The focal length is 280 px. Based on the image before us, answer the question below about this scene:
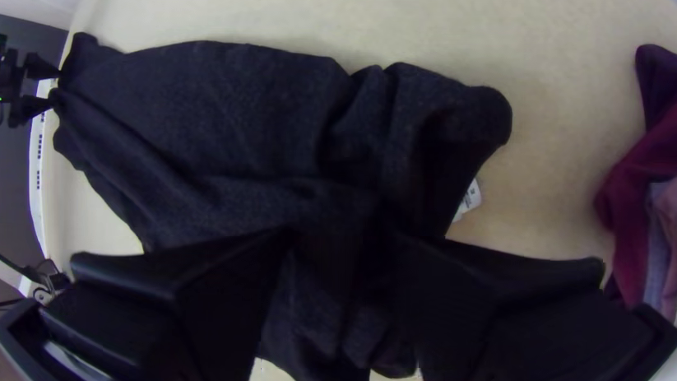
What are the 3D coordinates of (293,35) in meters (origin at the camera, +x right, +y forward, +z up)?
(-0.029, 0.156, 0.096)

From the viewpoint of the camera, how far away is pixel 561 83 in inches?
4.20

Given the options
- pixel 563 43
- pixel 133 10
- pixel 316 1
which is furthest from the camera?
pixel 133 10

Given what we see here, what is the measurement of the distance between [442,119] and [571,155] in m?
0.084

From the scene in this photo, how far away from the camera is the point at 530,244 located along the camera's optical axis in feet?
0.399

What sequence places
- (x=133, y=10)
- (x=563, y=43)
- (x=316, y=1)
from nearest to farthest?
(x=563, y=43), (x=316, y=1), (x=133, y=10)

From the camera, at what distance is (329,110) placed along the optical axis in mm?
123

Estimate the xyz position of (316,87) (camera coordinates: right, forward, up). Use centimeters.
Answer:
(-1.1, 12.6, 4.8)

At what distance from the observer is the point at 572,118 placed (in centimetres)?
10.7

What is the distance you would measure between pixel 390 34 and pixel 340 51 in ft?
0.098

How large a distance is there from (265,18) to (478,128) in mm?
154

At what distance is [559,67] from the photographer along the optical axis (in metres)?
0.106

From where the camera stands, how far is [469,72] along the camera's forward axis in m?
0.125

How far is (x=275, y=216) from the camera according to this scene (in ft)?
0.408

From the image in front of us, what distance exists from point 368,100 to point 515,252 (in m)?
0.108

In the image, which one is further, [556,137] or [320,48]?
[320,48]

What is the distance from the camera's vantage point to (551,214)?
11.6 cm

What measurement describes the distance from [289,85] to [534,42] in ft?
0.442

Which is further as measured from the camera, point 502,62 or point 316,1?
point 316,1

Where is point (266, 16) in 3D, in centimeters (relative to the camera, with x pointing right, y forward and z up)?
(-4.9, 16.1, 11.6)

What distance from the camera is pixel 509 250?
0.126 m

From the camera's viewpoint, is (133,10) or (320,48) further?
(133,10)

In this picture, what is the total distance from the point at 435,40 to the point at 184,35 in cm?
20.3
